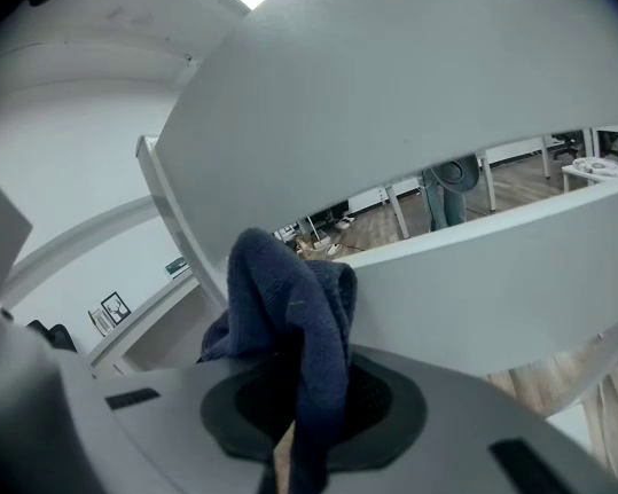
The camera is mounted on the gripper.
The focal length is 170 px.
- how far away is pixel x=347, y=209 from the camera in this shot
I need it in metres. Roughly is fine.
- 2.92 m from the camera.
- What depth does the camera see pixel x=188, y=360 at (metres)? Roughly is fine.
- The depth is 1.11 m.
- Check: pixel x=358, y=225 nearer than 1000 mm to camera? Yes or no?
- no
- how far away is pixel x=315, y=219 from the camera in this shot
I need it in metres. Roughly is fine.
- Close to 2.94 m.
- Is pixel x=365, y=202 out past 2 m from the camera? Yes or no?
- yes
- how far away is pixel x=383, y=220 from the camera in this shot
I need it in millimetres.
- Approximately 2225 mm.
